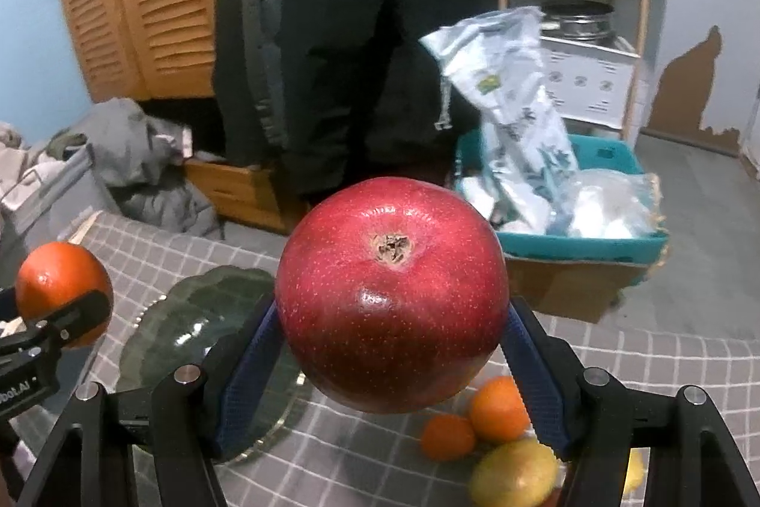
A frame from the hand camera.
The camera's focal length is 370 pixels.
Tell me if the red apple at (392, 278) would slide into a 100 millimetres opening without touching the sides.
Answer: yes
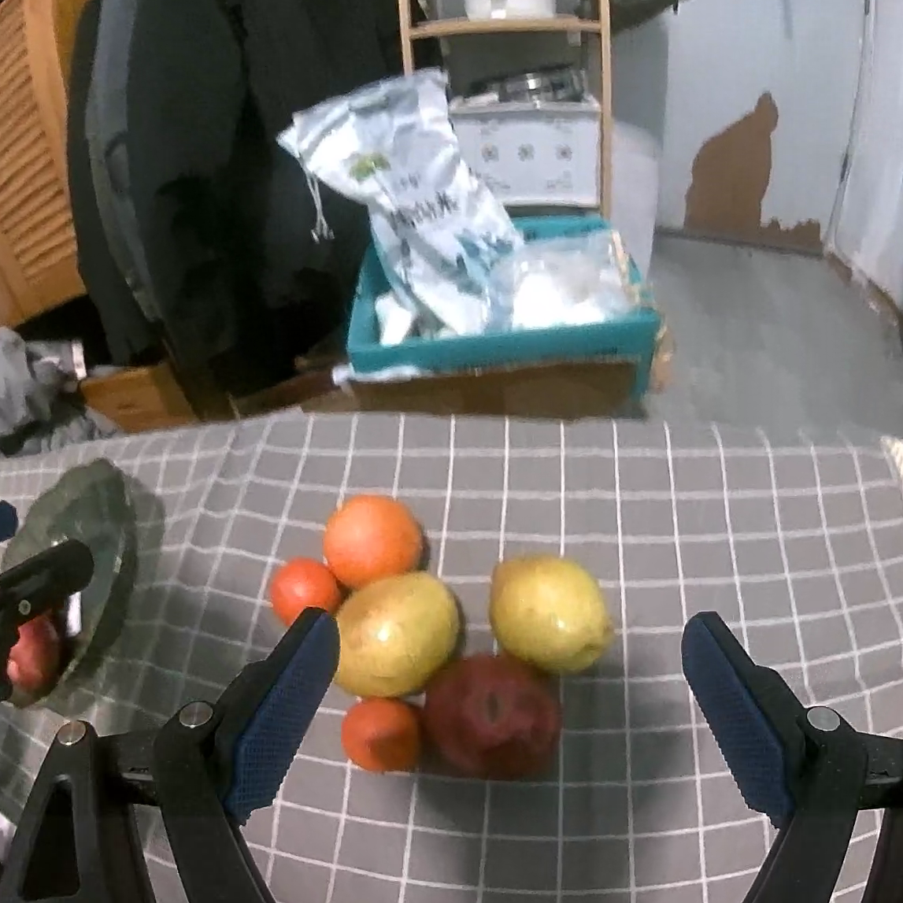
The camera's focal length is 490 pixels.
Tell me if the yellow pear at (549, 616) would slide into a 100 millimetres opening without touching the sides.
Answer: yes
